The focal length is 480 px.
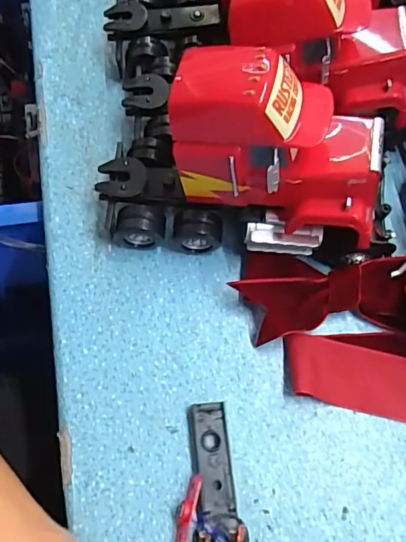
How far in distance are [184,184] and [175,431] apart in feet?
0.50

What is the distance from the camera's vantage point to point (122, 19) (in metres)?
0.37

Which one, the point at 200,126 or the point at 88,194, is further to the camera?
the point at 88,194

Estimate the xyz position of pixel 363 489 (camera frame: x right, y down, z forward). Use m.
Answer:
(0.095, 0.130, 0.289)

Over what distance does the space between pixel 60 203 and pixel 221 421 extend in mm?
187

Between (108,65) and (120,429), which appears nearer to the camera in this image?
(120,429)

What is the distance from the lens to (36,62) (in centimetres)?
39.0

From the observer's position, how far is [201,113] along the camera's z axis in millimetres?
247

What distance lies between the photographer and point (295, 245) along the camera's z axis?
31.7cm

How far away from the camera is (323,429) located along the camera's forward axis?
0.985ft

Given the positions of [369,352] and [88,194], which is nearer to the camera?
[369,352]

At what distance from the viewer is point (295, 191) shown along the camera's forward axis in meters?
0.28

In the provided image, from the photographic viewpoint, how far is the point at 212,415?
0.29 metres

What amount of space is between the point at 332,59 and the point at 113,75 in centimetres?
18.3

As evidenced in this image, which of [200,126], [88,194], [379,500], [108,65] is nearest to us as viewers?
[200,126]

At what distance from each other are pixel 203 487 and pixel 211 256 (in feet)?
0.49

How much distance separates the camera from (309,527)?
0.918 feet

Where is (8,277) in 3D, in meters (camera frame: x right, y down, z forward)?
(-0.188, 0.006, 0.461)

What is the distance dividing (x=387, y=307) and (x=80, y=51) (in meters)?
0.31

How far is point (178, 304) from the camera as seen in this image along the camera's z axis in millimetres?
325

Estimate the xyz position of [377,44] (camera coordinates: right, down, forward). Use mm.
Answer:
(110, -143, 310)

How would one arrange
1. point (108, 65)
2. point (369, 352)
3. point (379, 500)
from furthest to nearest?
point (108, 65)
point (369, 352)
point (379, 500)

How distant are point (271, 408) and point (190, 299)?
3.47 inches
